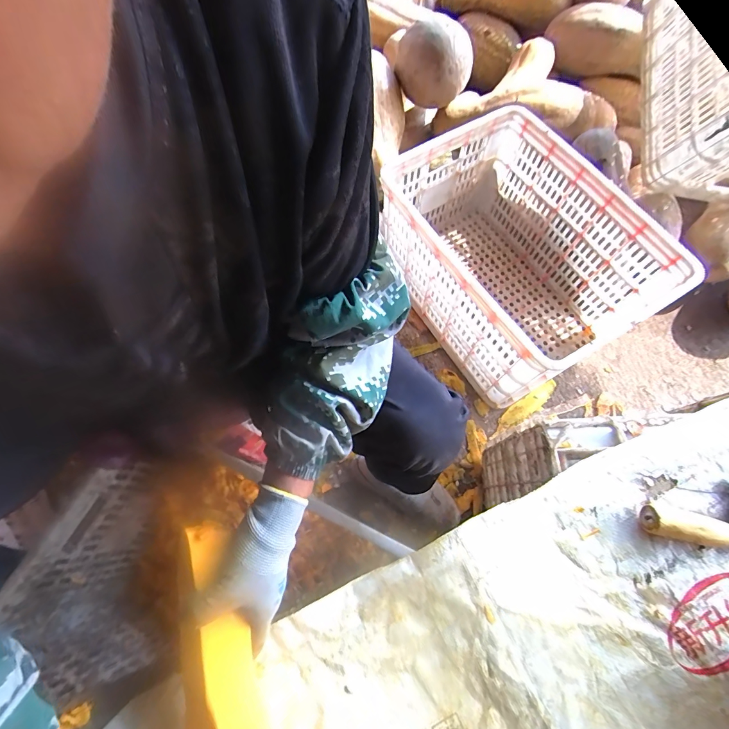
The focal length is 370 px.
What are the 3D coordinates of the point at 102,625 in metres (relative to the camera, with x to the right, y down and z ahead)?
(-0.453, 0.452, 0.635)

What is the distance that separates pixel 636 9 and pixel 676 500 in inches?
43.44

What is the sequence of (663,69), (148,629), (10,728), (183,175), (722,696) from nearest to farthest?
(183,175) → (10,728) → (722,696) → (148,629) → (663,69)

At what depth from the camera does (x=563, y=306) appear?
85.2cm

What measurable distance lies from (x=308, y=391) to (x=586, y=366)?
751 mm

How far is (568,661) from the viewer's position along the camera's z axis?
1.192ft

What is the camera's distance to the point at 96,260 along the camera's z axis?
0.166 metres

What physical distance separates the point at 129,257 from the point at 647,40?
120.8cm

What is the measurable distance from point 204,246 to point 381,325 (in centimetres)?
16.5

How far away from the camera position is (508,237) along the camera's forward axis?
0.916 m

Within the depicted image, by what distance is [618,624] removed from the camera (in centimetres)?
37.6

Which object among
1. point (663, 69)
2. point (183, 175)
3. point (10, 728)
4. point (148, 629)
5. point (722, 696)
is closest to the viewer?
point (183, 175)

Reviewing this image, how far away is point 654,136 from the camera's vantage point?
82.7cm

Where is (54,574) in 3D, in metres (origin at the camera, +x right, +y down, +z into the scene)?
(-0.448, 0.304, 0.531)

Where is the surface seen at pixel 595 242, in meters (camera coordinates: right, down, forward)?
(0.466, -0.246, 0.741)

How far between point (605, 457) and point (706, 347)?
972 millimetres

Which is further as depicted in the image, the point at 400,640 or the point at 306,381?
the point at 400,640

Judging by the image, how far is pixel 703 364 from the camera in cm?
86.8

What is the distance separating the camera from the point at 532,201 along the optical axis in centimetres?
80.9

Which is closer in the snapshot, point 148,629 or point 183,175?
point 183,175

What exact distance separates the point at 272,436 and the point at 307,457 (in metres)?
0.041

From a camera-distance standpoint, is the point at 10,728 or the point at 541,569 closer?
the point at 10,728

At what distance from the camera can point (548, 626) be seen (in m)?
0.374
